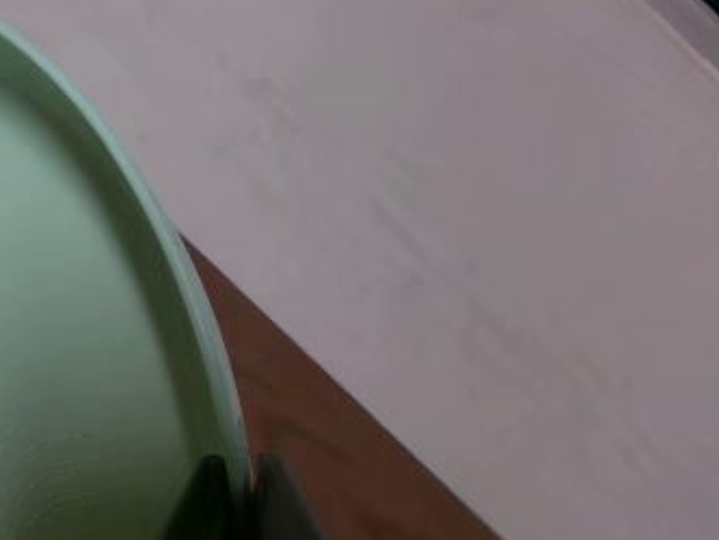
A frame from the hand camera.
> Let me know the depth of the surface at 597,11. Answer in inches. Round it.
18
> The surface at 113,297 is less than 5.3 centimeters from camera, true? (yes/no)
no
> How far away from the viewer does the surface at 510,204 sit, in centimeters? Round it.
52
